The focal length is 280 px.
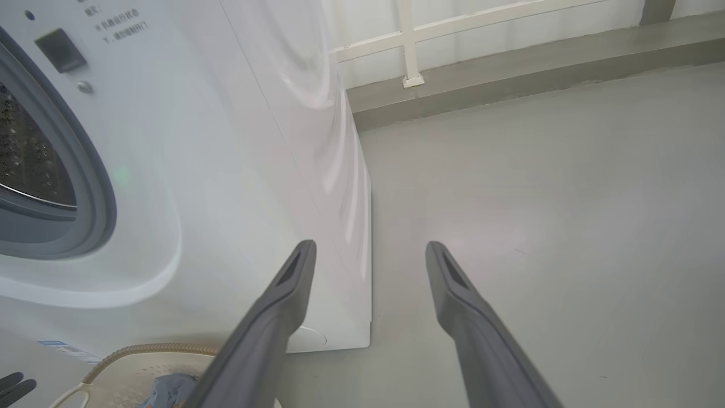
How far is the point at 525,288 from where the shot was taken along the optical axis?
0.474 meters

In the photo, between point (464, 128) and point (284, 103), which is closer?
point (284, 103)

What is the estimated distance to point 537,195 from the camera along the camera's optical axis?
2.006ft

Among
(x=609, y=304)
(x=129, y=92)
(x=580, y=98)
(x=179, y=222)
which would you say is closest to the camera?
(x=129, y=92)

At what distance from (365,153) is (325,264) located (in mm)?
708

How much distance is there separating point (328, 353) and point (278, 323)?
452 mm

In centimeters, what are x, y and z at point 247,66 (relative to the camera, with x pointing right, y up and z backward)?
(-8.0, 11.1, -19.3)

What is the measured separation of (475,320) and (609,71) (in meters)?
1.196

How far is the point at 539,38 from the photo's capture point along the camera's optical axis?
1.042m

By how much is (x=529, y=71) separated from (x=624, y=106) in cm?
28.9

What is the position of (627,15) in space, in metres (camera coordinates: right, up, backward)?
(0.984, 0.780, -0.958)

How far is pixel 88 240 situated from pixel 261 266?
198mm

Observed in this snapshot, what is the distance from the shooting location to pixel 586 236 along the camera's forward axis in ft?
1.676

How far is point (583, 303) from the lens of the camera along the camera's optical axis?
431 mm

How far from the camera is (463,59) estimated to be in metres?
1.119

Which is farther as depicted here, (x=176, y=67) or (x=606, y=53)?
(x=606, y=53)

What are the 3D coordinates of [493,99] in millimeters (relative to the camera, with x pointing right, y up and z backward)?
(451, 432, -942)

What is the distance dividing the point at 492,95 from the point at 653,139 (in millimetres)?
459

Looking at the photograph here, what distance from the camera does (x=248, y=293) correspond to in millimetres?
325

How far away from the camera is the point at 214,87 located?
16.5 centimetres

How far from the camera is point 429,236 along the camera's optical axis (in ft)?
2.007

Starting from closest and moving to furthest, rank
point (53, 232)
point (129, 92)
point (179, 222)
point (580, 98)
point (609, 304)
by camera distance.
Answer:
1. point (129, 92)
2. point (179, 222)
3. point (53, 232)
4. point (609, 304)
5. point (580, 98)

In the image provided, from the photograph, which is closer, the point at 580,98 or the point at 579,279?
the point at 579,279
